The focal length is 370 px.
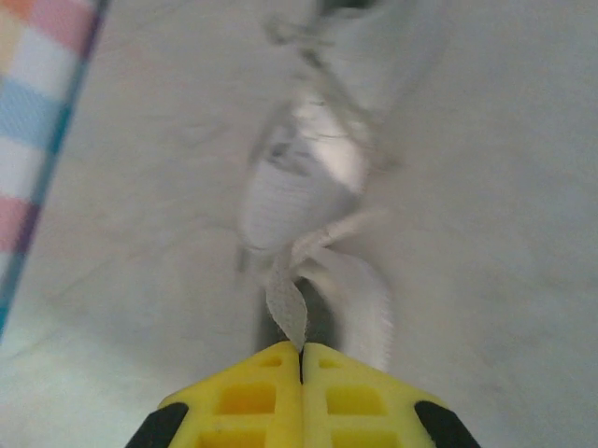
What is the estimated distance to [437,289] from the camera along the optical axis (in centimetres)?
28.2

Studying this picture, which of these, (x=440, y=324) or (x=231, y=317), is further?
(x=231, y=317)

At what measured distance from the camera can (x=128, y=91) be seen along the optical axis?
52.1cm

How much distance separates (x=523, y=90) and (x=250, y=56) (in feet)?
0.934

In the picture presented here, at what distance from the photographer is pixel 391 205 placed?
31.2 cm

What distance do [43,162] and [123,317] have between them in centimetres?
35.5

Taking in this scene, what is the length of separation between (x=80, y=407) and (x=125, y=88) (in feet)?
1.393

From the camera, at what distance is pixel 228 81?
433mm

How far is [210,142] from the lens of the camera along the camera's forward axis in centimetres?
42.5

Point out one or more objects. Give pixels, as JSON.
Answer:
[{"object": "lace strand", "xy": [285, 299]}]

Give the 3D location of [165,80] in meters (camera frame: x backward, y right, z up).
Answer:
(-0.487, -0.172, 0.193)

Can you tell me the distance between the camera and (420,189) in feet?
0.999

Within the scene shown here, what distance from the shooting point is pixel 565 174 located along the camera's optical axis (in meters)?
0.260

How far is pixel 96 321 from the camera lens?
1.476 feet

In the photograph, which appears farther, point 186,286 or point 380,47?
point 186,286

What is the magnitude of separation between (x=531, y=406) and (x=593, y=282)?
92 mm

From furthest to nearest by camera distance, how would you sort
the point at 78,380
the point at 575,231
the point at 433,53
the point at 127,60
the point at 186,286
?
the point at 127,60, the point at 78,380, the point at 186,286, the point at 433,53, the point at 575,231

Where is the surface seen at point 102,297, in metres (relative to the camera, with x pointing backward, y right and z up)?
(-0.455, -0.240, -0.090)
